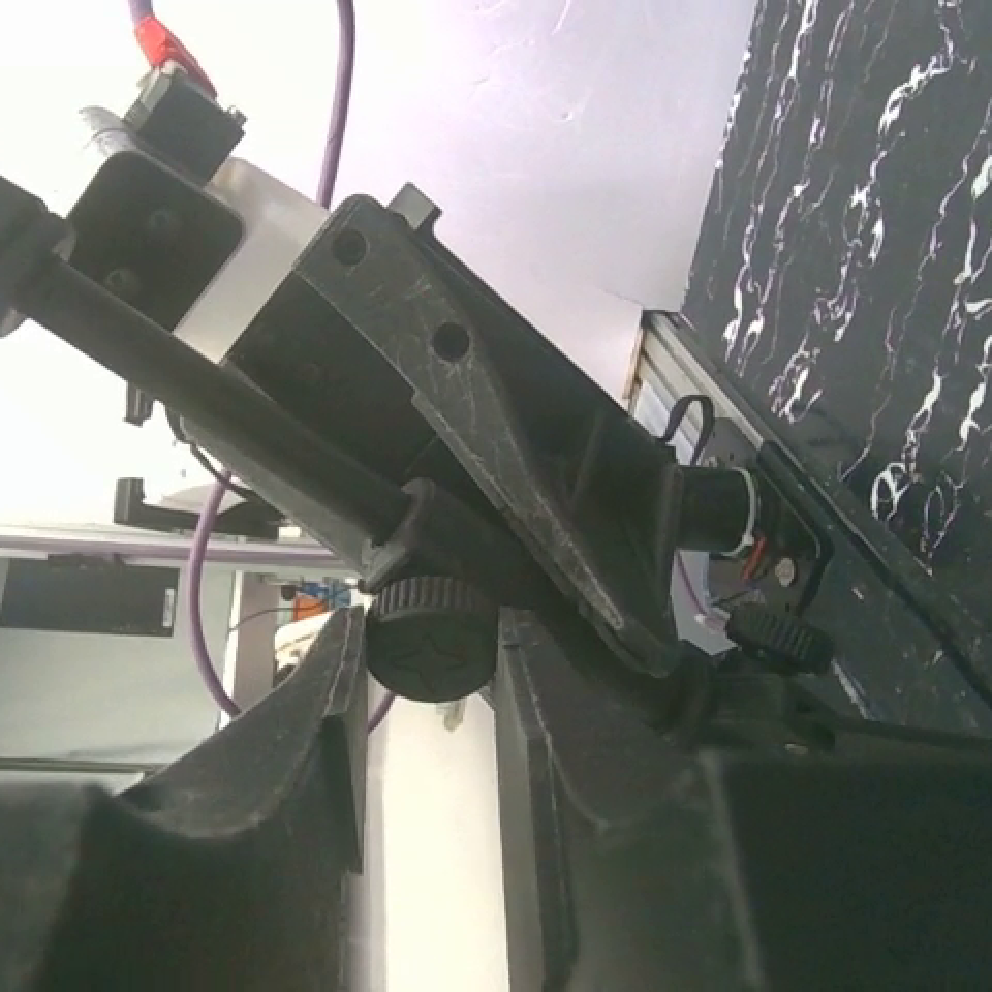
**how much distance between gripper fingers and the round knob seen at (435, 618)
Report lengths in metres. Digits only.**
0.007

